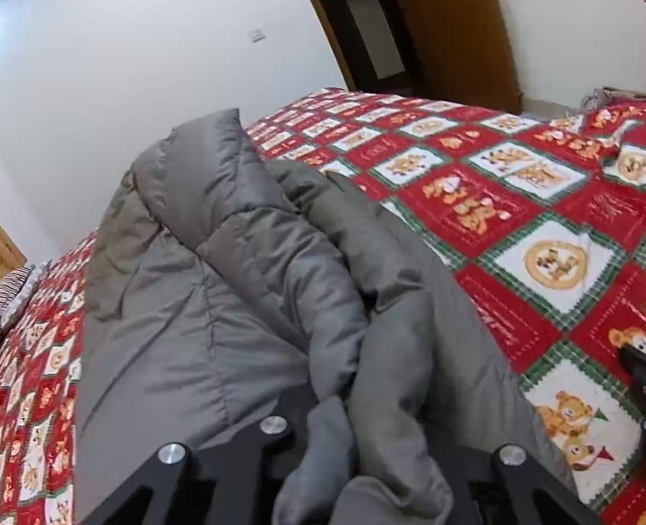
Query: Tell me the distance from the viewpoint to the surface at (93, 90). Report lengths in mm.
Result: 1567 mm
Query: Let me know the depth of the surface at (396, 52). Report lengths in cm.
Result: 357.3 cm
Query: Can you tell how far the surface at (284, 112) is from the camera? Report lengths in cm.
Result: 109.0 cm
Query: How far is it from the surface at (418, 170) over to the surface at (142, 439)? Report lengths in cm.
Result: 38.6 cm
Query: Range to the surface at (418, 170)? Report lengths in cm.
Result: 38.7 cm
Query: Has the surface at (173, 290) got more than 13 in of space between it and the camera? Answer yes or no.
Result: no
